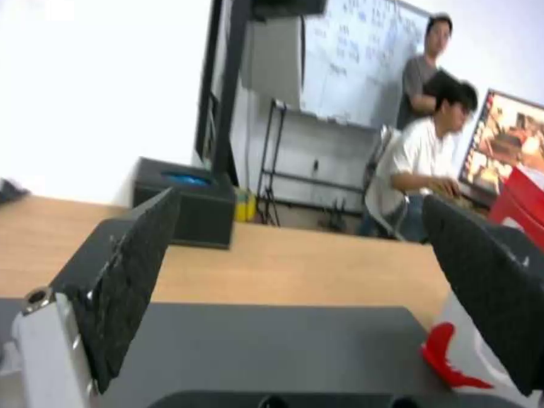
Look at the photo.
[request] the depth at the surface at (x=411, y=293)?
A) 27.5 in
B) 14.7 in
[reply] A) 27.5 in
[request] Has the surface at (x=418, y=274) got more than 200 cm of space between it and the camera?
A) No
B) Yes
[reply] A) No
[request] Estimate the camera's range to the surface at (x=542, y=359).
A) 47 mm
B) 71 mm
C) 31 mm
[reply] B) 71 mm
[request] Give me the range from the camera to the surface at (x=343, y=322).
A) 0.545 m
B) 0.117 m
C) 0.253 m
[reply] A) 0.545 m
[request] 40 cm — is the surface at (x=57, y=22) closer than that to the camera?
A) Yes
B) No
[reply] B) No
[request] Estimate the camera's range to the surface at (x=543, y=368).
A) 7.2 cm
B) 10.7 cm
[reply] A) 7.2 cm
